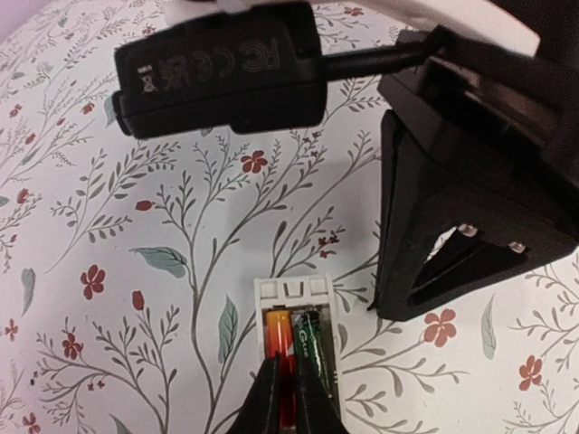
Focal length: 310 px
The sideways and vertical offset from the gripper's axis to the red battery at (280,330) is 3 millimeters to the left and 6 millimeters up.
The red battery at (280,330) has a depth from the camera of 103 millimeters.
